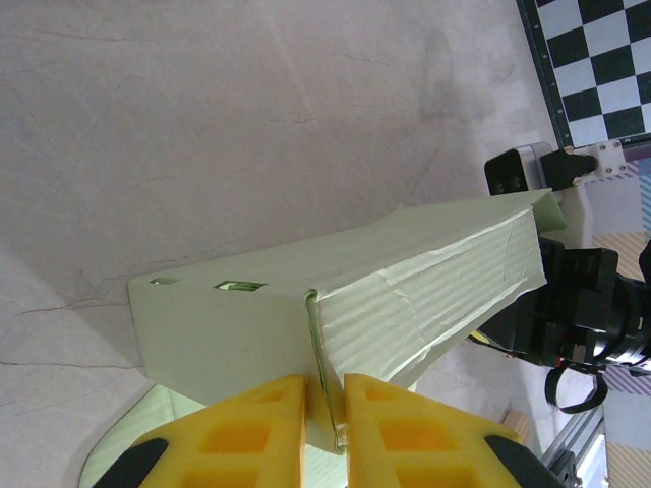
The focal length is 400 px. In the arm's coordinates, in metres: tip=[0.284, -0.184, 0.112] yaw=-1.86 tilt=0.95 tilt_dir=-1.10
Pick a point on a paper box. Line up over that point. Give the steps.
Paper box: pixel (373, 299)
Where the gripper would land: (234, 376)
Gap right in the picture ≈ 0.015 m
Gap up in the picture ≈ 0.022 m
Picture right, in the arm's axes = (cos(yaw), sin(yaw)) = (cos(-1.86), sin(-1.86)) = (-0.285, -0.958)
Picture up, in the arm's axes = (-sin(yaw), cos(yaw)) = (0.958, -0.285)
Move = gap right · picture right + gap up · picture up = 0.015 · (-0.285, -0.958) + 0.022 · (0.958, -0.285) = (0.017, -0.021) m
Target = tip + move = (0.284, -0.184) + (0.017, -0.021) = (0.301, -0.205) m
Distance to move = √(0.017² + (-0.021)²) = 0.027 m
Lined up already (within 0.02 m)? 0.027 ≥ 0.02, so no
